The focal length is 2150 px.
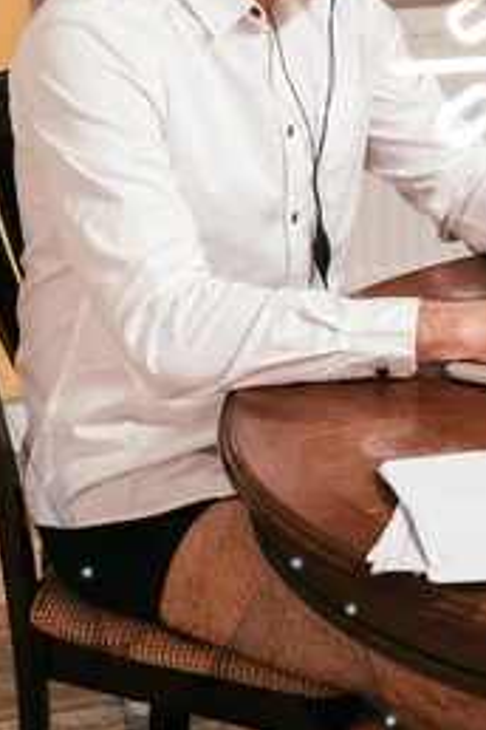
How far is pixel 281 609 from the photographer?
163cm

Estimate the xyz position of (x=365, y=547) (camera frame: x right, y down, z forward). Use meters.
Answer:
(0.08, 0.11, 1.33)

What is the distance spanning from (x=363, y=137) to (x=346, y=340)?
43 cm

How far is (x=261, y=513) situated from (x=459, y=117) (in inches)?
88.5

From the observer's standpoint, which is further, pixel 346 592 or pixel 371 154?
pixel 371 154

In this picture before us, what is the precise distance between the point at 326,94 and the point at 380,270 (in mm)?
1742

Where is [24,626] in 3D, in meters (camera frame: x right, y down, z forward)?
(-0.19, 0.22, 1.87)

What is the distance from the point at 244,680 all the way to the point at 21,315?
0.38 metres

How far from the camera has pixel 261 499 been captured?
4.68ft

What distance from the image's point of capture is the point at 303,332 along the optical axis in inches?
63.1

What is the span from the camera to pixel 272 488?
143 centimetres

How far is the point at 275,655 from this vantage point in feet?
5.25

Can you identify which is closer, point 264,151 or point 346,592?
point 346,592

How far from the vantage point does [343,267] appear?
1.98m

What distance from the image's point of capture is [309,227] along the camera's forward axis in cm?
190

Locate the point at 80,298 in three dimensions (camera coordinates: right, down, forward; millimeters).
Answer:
(-134, -55, 1789)

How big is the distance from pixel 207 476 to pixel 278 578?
0.61ft

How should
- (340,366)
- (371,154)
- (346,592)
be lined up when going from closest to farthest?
(346,592) < (340,366) < (371,154)

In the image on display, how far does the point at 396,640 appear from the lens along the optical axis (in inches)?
52.0

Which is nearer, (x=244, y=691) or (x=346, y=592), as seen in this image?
(x=346, y=592)

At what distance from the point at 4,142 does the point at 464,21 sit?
5.76 ft

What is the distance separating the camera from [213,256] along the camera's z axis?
1841 mm

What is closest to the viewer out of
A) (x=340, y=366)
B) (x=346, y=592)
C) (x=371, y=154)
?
(x=346, y=592)
